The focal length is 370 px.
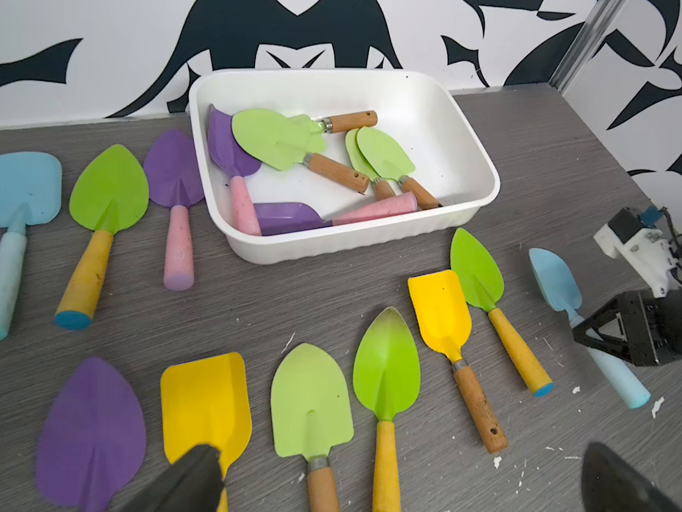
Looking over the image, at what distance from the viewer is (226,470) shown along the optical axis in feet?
1.076

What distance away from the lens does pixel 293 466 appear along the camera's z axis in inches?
13.37

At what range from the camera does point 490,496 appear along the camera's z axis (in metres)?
0.342

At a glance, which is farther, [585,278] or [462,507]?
[585,278]

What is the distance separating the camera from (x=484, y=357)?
41.4 cm

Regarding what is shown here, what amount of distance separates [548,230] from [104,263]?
1.844 feet

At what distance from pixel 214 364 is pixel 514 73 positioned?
2.526 ft

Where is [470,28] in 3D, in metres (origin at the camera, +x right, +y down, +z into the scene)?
(0.231, -0.375, 0.632)

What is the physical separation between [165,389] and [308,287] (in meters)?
0.163

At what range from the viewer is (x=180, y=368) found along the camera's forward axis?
349mm

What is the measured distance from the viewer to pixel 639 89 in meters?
0.649

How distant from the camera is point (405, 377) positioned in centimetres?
38.3

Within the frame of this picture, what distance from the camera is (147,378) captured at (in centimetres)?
36.4

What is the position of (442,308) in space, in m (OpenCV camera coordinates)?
(0.121, 0.057, 0.424)

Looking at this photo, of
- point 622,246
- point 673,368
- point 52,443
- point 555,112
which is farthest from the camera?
point 555,112

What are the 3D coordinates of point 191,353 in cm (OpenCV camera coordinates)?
(-13.9, 8.7, 37.9)

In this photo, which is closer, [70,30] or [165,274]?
[165,274]

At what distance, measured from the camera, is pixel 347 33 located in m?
0.570

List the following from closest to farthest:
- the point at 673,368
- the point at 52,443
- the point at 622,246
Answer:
the point at 52,443, the point at 622,246, the point at 673,368

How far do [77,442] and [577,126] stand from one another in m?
0.865

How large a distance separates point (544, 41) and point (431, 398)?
71.2 cm

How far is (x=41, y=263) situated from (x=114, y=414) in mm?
170
